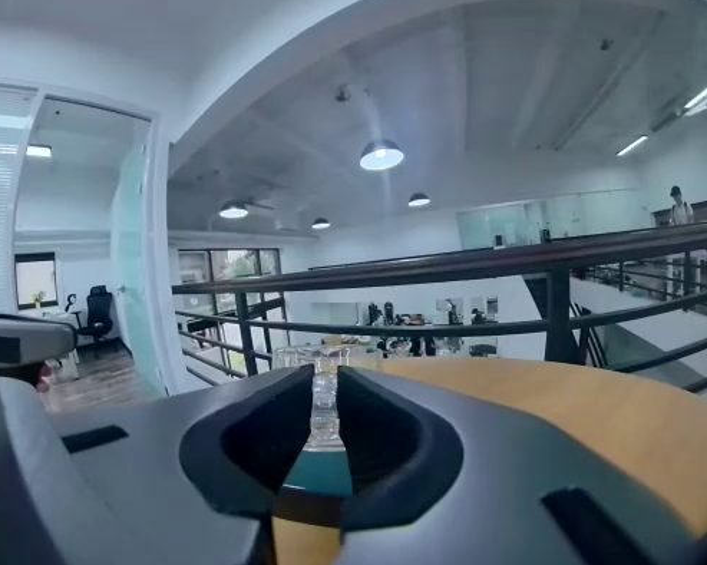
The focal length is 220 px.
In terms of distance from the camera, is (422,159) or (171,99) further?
(422,159)

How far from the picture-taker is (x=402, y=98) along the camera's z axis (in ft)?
8.68

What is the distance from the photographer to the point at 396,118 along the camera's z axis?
123.39 inches

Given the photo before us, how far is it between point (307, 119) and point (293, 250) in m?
4.74

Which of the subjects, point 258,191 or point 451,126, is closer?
point 451,126

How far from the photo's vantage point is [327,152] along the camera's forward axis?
3927 mm

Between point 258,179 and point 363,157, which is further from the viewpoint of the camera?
point 258,179

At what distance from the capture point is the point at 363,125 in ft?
10.53

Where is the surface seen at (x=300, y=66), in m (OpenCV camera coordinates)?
(-0.258, -1.179, 0.839)

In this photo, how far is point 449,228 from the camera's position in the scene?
549.0 cm

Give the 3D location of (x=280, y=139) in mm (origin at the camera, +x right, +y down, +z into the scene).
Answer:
(-1230, -2481, 3168)

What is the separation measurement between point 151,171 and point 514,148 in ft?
22.03

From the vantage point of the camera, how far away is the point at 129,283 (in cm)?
128.9

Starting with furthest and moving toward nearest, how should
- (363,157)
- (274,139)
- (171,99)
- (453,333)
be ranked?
(274,139)
(363,157)
(171,99)
(453,333)

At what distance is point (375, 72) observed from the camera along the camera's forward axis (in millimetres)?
2093

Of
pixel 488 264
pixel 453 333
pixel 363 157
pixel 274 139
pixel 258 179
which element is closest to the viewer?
pixel 488 264

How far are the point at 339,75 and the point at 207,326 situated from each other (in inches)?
220.65

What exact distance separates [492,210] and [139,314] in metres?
6.90

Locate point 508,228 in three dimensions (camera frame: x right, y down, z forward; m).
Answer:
(4.023, -1.304, 4.966)

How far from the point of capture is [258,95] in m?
0.98

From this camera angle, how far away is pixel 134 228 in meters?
1.09

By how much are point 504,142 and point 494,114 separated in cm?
137.8

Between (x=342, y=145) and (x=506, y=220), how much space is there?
4495mm
